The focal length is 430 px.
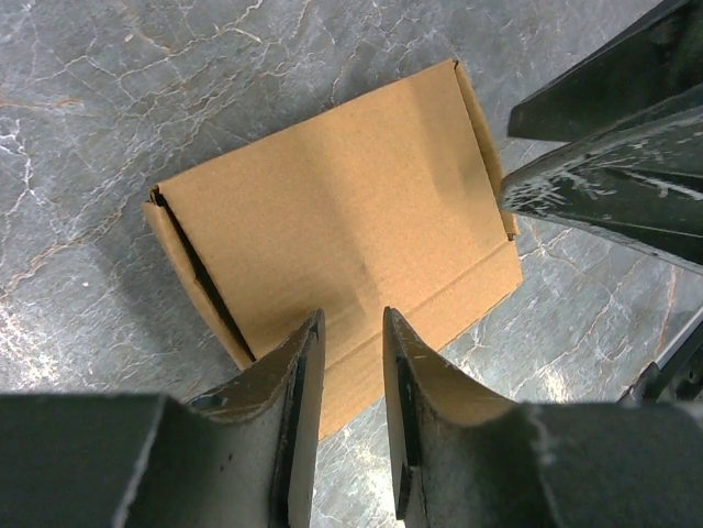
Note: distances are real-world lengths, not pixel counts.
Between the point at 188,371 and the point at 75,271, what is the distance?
0.051 m

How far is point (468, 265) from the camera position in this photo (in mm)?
184

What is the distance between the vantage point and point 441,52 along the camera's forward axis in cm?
20.3

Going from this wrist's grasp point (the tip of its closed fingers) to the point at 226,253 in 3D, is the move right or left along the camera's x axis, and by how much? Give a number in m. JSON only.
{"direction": "left", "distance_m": 0.038}

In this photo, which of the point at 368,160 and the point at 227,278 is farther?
the point at 368,160

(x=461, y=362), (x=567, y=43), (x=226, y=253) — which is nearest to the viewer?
(x=226, y=253)

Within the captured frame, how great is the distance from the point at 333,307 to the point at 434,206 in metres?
0.058

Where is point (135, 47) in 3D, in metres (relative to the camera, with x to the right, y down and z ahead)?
(-0.074, -0.072, 0.142)

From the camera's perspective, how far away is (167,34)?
0.480ft

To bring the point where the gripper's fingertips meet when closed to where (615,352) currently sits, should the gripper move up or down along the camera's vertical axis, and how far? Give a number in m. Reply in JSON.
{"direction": "down", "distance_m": 0.041}

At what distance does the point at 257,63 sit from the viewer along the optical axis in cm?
16.2

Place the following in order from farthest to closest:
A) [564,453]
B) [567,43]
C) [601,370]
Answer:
[601,370] > [567,43] > [564,453]

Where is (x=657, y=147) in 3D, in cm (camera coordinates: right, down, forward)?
(8.5, -3.3, 12.2)

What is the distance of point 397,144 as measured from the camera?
0.527ft

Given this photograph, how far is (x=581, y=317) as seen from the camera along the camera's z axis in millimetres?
273

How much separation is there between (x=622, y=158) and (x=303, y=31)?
12.5cm

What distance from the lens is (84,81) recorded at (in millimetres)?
136

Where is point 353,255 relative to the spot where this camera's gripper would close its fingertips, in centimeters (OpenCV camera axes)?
(0.0, -2.3, 0.6)

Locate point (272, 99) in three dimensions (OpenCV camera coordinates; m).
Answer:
(-0.033, -0.064, 0.166)

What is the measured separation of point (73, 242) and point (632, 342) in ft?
1.109

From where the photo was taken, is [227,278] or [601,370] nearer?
[227,278]

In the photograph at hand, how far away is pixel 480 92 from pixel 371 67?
0.064 m

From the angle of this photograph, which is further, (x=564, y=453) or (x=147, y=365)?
(x=147, y=365)

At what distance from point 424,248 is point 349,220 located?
3.5 cm

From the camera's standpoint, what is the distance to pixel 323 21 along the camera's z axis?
0.569 feet

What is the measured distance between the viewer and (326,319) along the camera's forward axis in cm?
15.3

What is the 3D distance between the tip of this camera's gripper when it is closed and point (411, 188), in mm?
56
